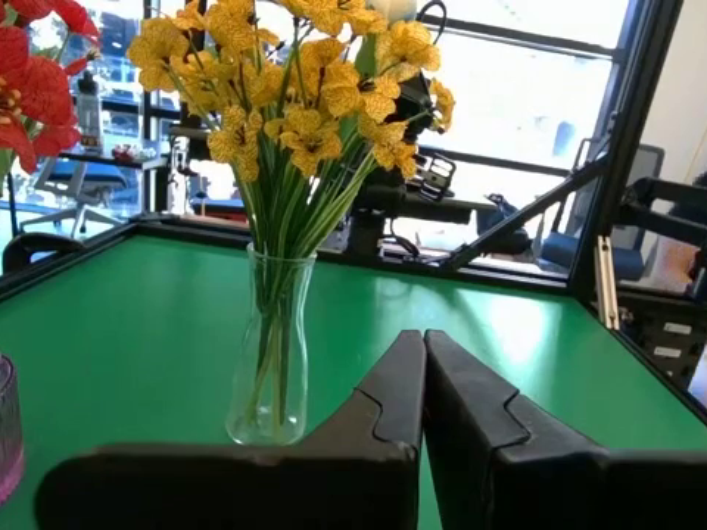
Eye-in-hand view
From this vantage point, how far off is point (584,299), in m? It's about 0.779 m away.
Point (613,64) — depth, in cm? Roughly 345.9 cm from the viewpoint.
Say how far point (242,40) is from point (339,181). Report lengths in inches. About 3.6 in apart.
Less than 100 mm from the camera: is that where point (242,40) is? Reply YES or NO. NO.
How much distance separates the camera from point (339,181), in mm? I'd say 287 mm.
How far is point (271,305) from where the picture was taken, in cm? 32.8 cm from the camera.
